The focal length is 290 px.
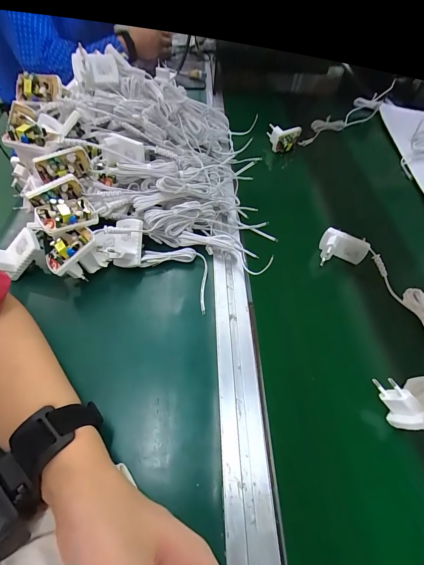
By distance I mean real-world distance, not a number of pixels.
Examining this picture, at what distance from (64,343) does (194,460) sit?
189 mm

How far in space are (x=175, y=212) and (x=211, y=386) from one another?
0.715 ft

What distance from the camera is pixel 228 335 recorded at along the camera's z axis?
0.334 m

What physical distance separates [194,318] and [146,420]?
117mm

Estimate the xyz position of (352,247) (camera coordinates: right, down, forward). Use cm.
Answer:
(19.1, -4.8, 39.9)

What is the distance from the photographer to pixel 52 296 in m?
0.351

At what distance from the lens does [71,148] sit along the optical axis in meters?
0.337

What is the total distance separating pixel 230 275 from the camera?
0.392m

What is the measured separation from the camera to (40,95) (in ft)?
1.300

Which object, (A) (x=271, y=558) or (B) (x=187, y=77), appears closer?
(A) (x=271, y=558)

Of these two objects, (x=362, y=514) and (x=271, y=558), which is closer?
(x=271, y=558)

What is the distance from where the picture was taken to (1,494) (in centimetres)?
19.2

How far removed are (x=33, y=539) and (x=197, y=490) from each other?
0.119m

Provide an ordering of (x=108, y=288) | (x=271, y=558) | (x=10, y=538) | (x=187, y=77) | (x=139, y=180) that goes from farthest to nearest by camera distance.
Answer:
(x=187, y=77), (x=139, y=180), (x=108, y=288), (x=271, y=558), (x=10, y=538)

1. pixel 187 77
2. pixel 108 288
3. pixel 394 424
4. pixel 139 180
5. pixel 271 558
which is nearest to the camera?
pixel 271 558

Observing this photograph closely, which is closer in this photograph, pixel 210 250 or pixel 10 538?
pixel 10 538

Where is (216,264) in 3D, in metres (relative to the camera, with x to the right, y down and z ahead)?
(0.006, -0.024, 0.399)

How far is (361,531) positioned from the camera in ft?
1.324

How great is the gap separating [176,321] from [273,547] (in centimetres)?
21.5

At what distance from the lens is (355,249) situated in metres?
0.401

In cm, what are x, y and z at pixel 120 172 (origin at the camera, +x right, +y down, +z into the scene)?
(-12.2, -14.8, 39.2)

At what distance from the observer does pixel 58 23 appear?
2.230 feet

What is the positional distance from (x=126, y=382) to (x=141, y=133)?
342 millimetres
